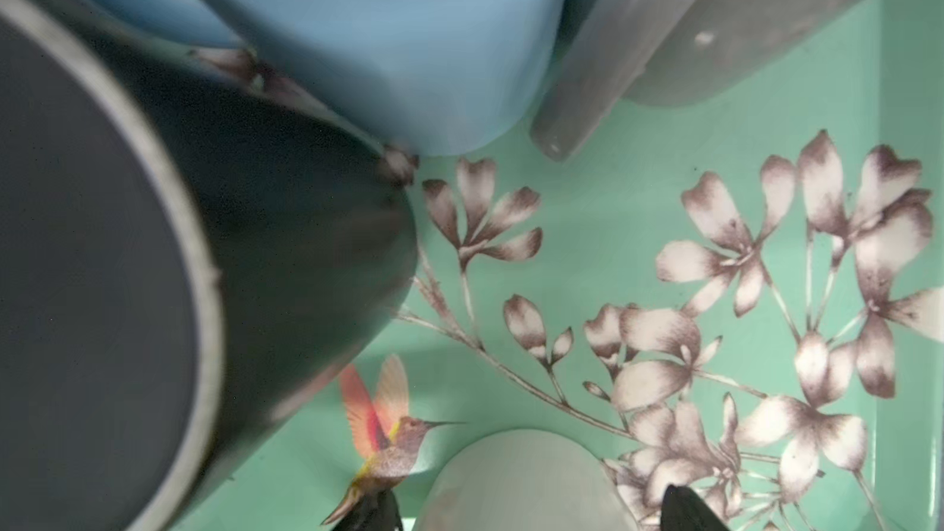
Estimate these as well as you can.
Quick one: is the green tray located at 865,85 closer to the lens than the black mug, or farther? Return JSON.

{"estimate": "farther"}

is the green tray located at 865,85 to the right of the robot's gripper? Return JSON.

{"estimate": true}

Does the black mug need to move down or up in the image so that it reaches the green tray located at 865,85? Return JSON.

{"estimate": "up"}

In the photo, is the green tray located at 865,85 further right or further left than the black mug? Return JSON.

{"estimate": "right"}

